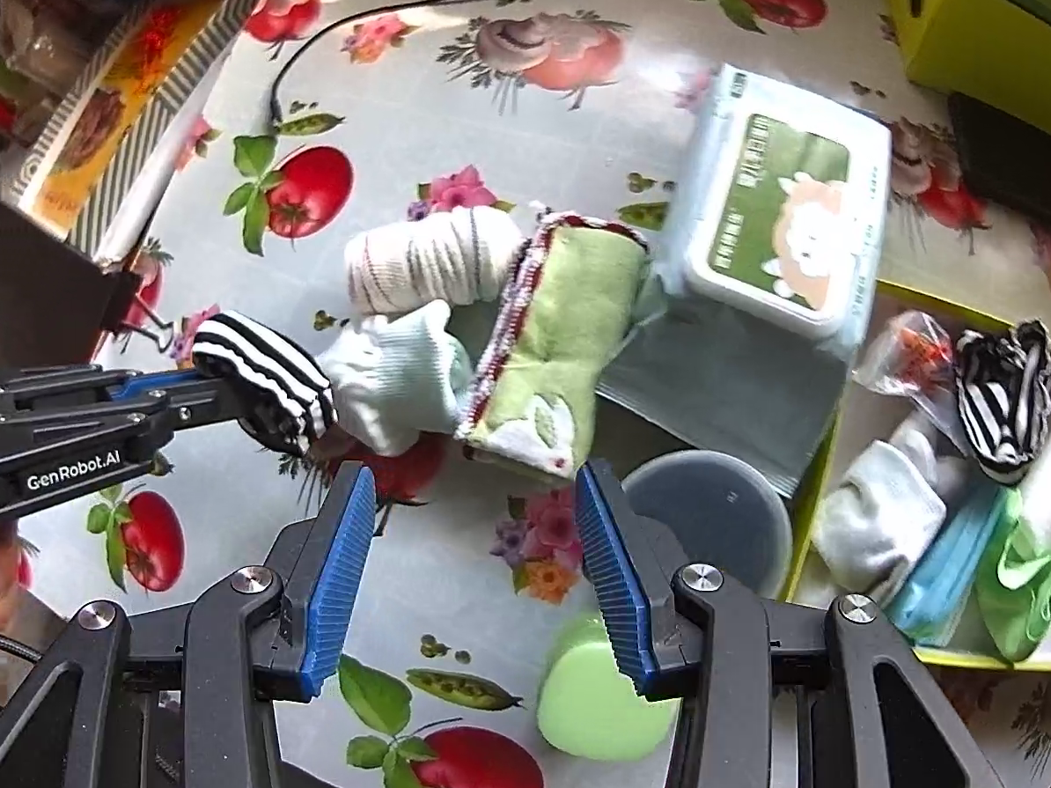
The breadth of the green towel near x=567, y=302 is about 4.9cm.
The actual distance between the green towel near x=567, y=302 and the striped cloth near x=288, y=401 is close to 12.3cm.
